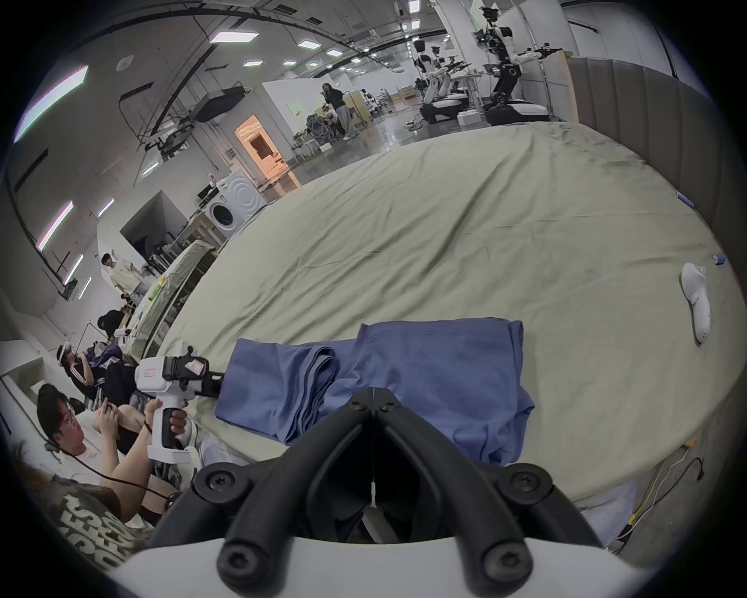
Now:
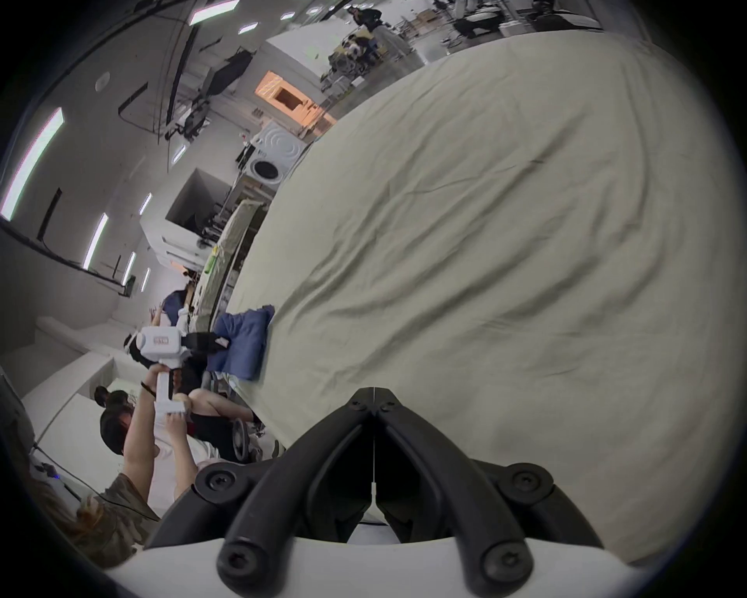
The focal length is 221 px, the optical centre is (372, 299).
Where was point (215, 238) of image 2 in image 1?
[160, 269]
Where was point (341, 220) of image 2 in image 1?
[266, 279]
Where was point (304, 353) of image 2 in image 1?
[226, 360]
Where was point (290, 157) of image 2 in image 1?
[246, 209]
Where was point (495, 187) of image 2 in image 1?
[347, 267]
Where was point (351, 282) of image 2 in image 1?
[262, 317]
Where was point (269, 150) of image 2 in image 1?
[230, 197]
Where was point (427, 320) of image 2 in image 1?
[294, 337]
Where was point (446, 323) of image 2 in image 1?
[302, 338]
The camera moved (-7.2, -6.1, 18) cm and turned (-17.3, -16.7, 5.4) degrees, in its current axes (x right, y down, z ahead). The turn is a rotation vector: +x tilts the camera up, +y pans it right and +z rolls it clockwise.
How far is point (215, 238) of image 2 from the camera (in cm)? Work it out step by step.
In image 1: (160, 269)
Lens distortion: too large to triangulate
Depth by eye ≈ 521.0 cm
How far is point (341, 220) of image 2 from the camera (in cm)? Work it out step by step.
In image 1: (266, 279)
Lens distortion: too large to triangulate
Depth by eye ≈ 37.1 cm
